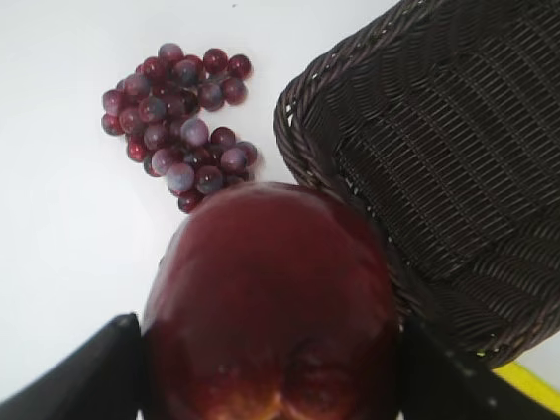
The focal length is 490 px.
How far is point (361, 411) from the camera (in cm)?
9.8
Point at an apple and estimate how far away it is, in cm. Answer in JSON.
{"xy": [272, 319], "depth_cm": 9.8}
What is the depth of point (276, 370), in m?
0.095
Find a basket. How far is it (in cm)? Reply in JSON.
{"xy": [434, 121], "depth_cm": 35.3}
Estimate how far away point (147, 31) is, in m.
0.382
